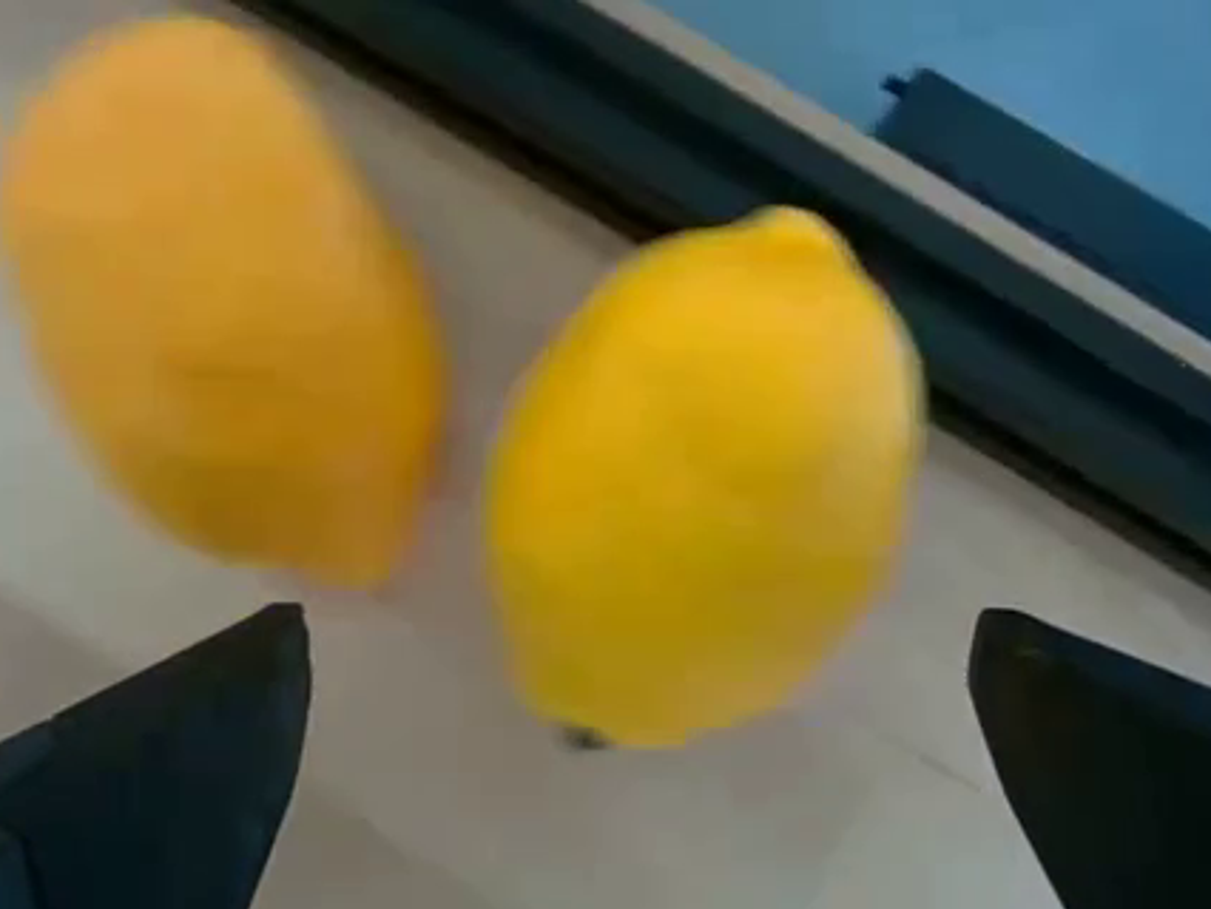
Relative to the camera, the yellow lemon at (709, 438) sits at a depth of 4 in.
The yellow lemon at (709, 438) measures 2 in across.
